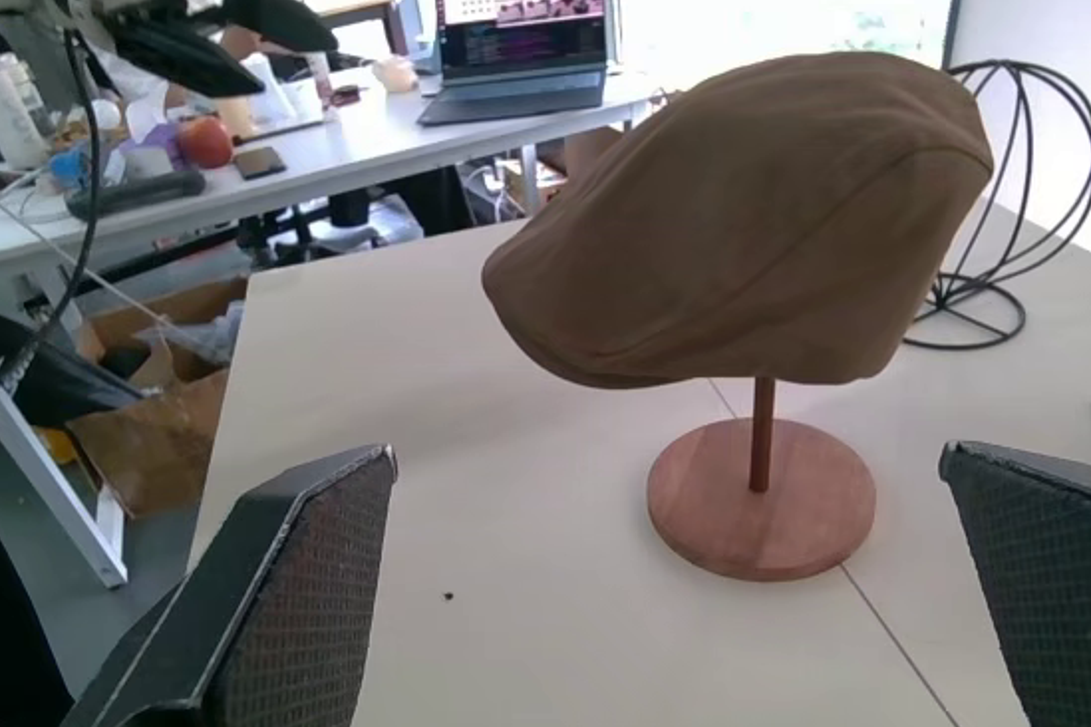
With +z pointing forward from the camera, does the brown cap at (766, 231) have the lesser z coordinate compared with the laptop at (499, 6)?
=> yes
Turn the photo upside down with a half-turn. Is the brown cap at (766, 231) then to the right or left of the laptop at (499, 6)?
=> left
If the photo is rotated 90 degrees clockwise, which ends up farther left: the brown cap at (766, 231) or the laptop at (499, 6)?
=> the brown cap
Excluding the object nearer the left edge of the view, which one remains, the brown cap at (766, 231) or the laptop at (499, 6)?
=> the brown cap
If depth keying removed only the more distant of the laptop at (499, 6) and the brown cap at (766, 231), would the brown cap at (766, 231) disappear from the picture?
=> no
